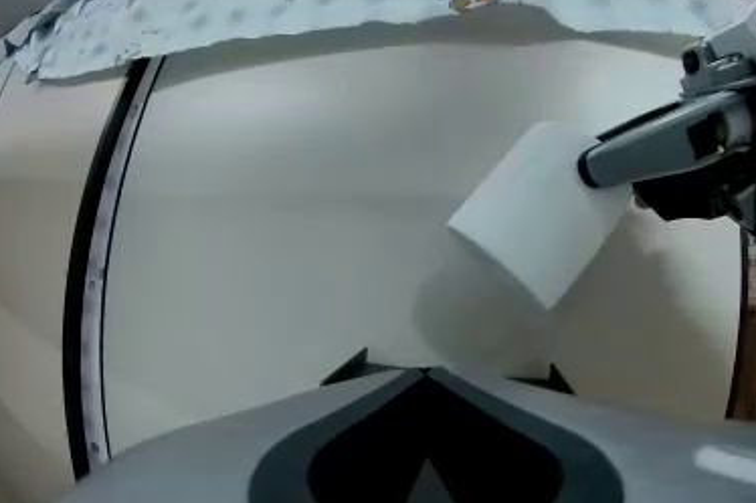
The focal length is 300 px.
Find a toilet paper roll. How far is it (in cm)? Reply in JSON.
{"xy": [538, 213], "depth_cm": 17.3}
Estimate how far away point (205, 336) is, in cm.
32.2
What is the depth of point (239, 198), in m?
0.344
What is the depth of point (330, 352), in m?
0.293
